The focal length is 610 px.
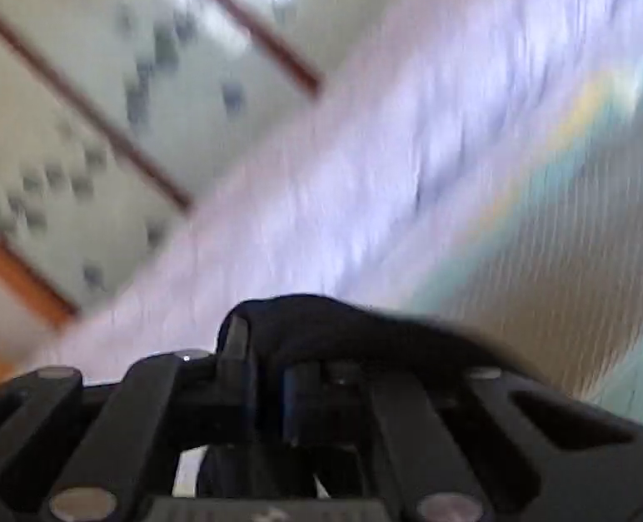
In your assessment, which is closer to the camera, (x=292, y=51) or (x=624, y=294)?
(x=624, y=294)

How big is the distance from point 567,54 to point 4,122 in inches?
77.75

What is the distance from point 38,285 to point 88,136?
0.631m

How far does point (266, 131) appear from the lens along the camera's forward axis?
2104 mm

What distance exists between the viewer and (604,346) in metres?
0.433

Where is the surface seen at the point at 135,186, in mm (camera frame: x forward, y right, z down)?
(2165, -667, -263)

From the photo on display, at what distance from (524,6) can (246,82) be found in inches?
53.33

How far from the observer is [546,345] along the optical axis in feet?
1.601

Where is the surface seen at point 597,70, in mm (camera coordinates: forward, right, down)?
(677, 338, -219)

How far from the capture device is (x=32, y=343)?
2.102 m

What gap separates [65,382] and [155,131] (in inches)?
83.95

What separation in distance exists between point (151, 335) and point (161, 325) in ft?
0.135

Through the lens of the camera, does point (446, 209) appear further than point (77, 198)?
No

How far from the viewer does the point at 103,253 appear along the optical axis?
2.269m

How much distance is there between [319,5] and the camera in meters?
1.918

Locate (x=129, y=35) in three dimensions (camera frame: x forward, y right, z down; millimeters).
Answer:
(1945, -646, -757)

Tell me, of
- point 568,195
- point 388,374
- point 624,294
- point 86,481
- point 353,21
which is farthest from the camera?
point 353,21

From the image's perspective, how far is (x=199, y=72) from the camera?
201.0 cm

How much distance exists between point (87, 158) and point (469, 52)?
1.645 meters

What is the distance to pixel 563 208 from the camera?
0.582 metres

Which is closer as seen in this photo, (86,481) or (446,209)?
(86,481)

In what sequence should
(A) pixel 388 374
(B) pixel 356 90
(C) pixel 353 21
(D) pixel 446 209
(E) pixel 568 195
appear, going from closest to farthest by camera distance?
(A) pixel 388 374, (E) pixel 568 195, (D) pixel 446 209, (B) pixel 356 90, (C) pixel 353 21

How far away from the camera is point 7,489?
62 millimetres
